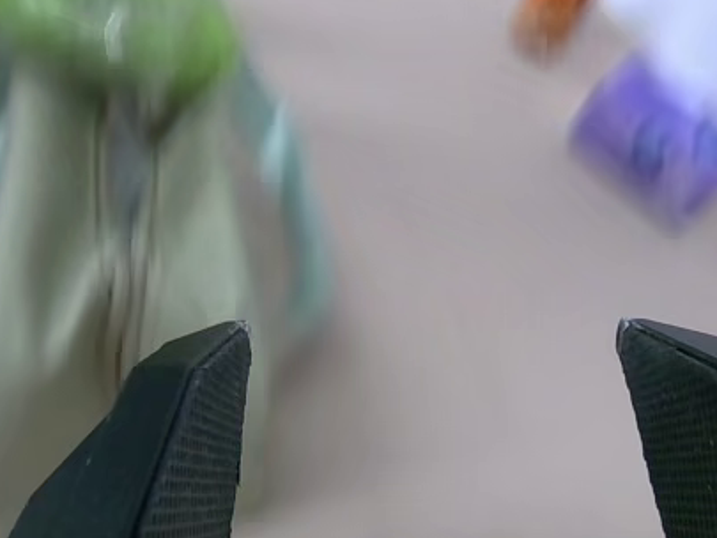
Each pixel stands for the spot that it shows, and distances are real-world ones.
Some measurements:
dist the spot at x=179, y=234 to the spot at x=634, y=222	35.3 cm
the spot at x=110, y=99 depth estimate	21.8 cm
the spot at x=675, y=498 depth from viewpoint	8.6 cm
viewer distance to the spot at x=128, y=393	7.5 cm
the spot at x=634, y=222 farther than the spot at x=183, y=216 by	25.3 cm
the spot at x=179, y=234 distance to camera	21.8 cm
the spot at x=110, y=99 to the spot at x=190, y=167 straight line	3.2 cm
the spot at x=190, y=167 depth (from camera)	22.4 cm
